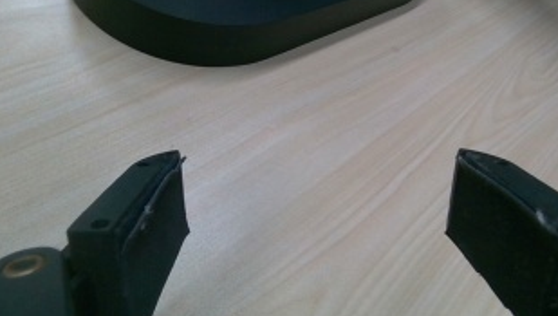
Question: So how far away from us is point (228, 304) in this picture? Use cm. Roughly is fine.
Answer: The range from the camera to point (228, 304) is 15 centimeters.

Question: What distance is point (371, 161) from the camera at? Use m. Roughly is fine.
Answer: Point (371, 161) is at a depth of 0.21 meters.

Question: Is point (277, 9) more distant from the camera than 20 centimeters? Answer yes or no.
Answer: yes

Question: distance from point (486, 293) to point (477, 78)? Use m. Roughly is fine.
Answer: The Euclidean distance from point (486, 293) to point (477, 78) measures 0.16 meters.

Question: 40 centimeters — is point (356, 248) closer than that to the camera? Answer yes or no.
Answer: yes

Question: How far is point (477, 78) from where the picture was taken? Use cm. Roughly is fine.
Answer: Measured from the camera, point (477, 78) is 28 centimeters away.

